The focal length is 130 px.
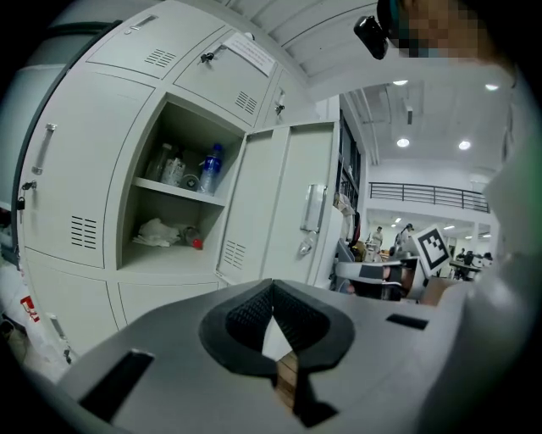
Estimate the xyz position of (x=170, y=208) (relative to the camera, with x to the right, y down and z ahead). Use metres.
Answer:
(-0.476, -0.041, 0.515)

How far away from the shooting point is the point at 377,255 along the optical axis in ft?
12.074

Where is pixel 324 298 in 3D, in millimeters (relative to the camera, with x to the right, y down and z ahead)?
(32, 49, 66)

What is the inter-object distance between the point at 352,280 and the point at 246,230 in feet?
0.790

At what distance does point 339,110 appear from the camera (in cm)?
216.5

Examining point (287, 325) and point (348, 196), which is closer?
point (287, 325)

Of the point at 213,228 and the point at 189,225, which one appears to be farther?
the point at 189,225

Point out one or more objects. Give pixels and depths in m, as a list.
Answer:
- door [284,199]: 0.266 m

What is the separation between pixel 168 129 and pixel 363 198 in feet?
21.082

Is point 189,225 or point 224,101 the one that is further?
point 189,225

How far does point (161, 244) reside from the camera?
37.9 centimetres

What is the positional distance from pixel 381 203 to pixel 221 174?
7.105m

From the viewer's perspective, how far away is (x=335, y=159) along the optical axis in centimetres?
22.1

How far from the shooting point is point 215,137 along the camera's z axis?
0.400 metres

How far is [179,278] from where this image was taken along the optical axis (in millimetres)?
262

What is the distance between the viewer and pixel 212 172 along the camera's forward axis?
1.556 feet

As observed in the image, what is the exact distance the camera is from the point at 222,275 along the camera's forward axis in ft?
1.043

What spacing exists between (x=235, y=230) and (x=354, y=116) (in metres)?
5.524
